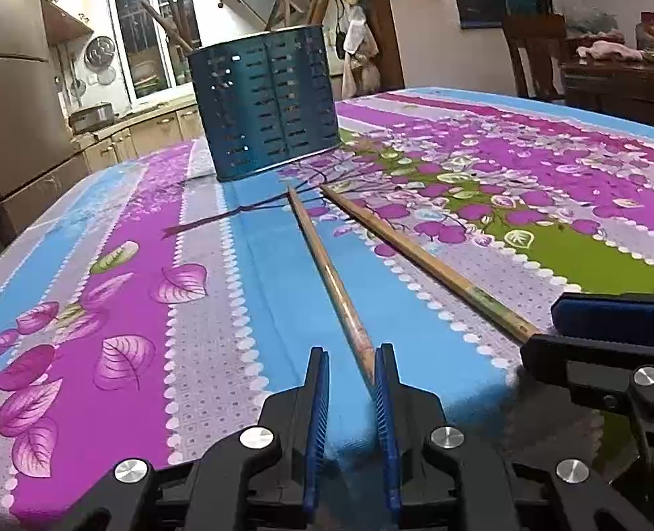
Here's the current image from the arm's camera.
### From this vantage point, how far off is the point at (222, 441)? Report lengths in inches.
roughly 3.2 inches

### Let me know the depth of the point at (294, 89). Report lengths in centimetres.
roughly 40.4 centimetres

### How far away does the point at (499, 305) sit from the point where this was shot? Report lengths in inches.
roughly 6.1 inches

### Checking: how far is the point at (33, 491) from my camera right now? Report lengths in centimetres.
roughly 11.2 centimetres

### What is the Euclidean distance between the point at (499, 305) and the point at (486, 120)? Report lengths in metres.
roughly 0.385 metres

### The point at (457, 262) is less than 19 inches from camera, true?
yep

